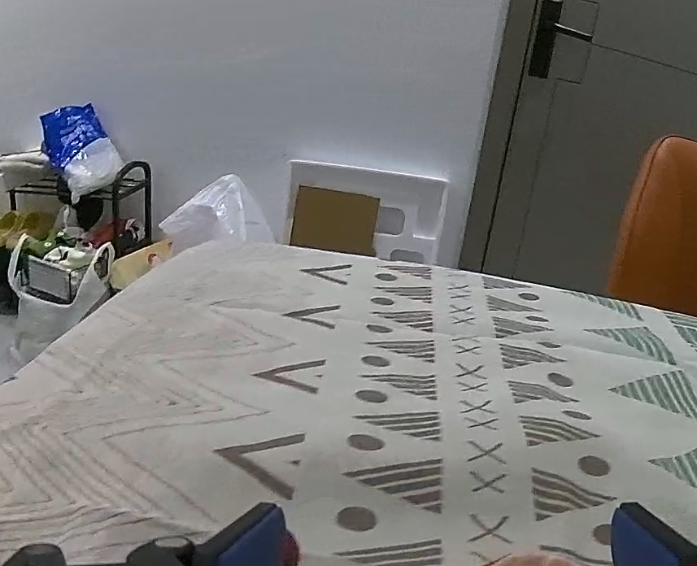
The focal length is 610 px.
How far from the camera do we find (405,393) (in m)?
0.359

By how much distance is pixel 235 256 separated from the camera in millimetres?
543

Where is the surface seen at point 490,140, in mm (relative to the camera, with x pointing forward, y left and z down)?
(1649, -386, -410)

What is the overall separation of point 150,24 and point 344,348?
1673 mm

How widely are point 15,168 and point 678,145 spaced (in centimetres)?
183.0

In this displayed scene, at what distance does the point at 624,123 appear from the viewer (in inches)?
61.01

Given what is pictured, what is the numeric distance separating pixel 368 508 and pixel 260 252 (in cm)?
33.0

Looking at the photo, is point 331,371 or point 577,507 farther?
point 331,371

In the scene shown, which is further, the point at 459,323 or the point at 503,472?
the point at 459,323

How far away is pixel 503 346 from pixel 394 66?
1.378 m

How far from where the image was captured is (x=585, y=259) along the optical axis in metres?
1.708

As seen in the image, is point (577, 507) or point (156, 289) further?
point (156, 289)

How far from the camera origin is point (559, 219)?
1.686 m

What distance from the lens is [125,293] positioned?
46.1cm

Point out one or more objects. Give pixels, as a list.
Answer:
- red fruit (289, 555)

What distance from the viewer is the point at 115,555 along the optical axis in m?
0.227

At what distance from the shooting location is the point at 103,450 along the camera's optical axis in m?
0.287

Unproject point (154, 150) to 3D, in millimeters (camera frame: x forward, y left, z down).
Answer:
(1841, 627, -432)
